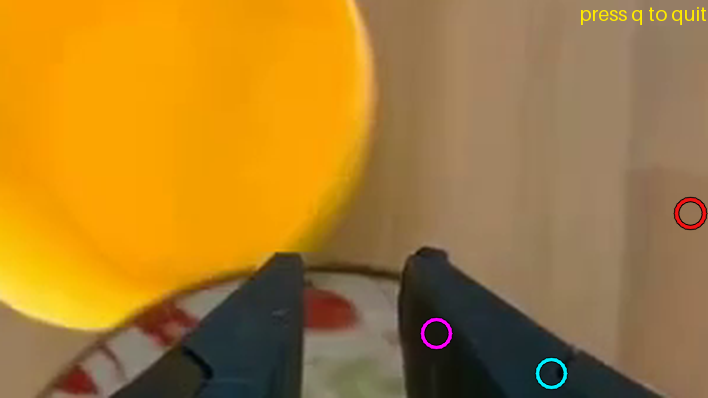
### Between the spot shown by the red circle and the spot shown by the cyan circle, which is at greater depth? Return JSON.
{"result": "spot shown by the red circle"}

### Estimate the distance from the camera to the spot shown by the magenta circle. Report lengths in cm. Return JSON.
{"result_cm": 8.6}

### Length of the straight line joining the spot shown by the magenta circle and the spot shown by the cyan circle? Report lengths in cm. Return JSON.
{"result_cm": 1.7}

